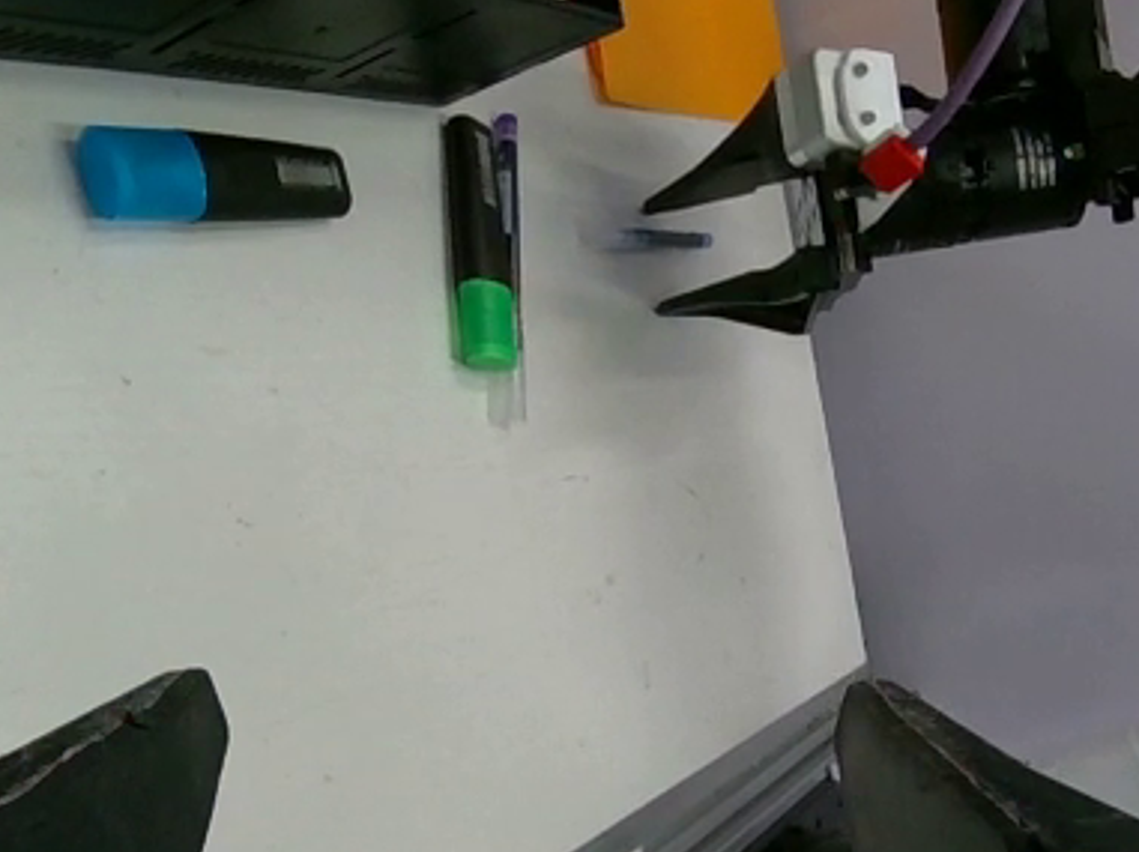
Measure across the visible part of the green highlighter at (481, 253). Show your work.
Actual size ≈ 10.6 cm
Edge pixels: (475, 120), (487, 370)
Size in the image = √((487 - 475)² + (370 - 120)²) = 250 px
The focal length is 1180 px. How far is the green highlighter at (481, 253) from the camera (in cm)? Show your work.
Distance = focal length × actual size / size in the image = 1180 × 10.6 / 250 = 50.0 cm
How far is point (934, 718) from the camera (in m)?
0.123
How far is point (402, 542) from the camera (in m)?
0.428
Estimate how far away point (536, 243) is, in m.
0.532
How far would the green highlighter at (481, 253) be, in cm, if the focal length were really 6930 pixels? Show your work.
Distance = focal length × actual size / size in the image = 6930 × 10.6 / 250 = 293.8 cm
